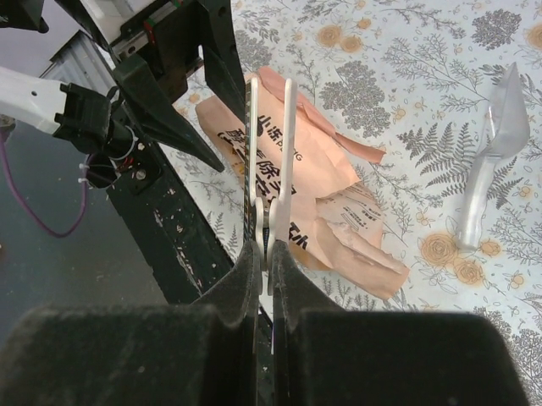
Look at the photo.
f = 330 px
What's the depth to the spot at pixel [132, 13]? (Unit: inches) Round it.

About 8 inches from the camera.

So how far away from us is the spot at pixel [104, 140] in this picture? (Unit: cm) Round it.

Depth: 52 centimeters.

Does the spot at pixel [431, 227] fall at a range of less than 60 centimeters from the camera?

yes

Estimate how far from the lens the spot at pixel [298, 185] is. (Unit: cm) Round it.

Around 33 centimeters.

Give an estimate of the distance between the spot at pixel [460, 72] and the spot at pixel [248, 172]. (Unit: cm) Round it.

Estimated: 43 centimeters.

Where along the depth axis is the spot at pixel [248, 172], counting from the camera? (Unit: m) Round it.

0.16 meters or so.

